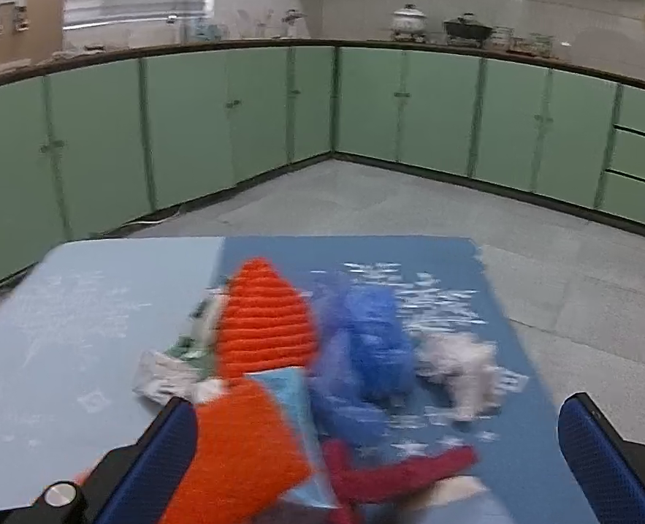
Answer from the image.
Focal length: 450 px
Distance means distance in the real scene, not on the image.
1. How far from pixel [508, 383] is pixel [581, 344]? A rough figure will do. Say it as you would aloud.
one hundred centimetres
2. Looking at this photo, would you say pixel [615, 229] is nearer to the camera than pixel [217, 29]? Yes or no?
yes
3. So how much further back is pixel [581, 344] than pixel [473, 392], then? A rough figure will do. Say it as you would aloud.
eighty-two centimetres
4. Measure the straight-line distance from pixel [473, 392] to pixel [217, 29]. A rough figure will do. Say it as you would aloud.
two hundred sixty-two centimetres
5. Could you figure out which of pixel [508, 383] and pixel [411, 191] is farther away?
pixel [411, 191]
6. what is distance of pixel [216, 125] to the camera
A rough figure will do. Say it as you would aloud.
two hundred one centimetres
